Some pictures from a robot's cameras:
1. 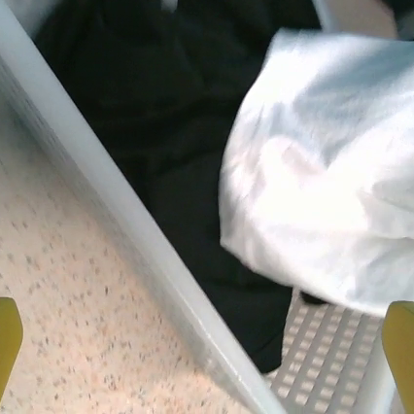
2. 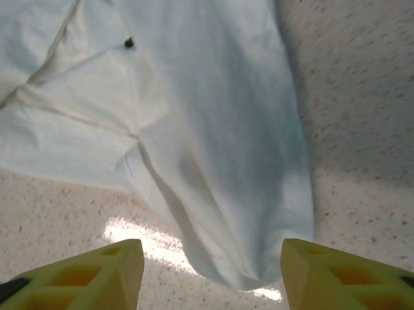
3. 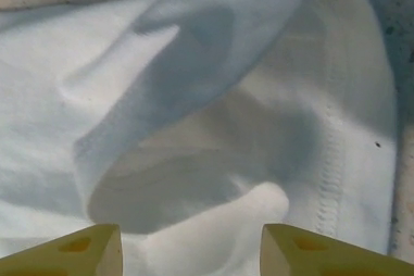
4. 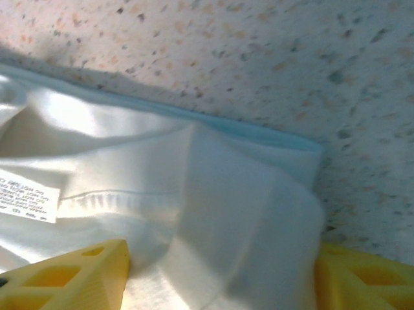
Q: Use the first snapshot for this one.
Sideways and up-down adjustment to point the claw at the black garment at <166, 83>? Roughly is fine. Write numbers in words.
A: Two centimetres left and three centimetres up
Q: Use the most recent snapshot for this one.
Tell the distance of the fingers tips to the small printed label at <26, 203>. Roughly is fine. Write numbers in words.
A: Eight centimetres
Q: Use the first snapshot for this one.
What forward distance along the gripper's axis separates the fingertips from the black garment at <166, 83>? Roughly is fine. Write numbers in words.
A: Fourteen centimetres
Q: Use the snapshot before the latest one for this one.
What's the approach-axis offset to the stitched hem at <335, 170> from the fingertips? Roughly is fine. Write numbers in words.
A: Four centimetres
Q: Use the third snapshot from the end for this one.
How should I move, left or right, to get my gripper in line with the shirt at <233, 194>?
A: Right
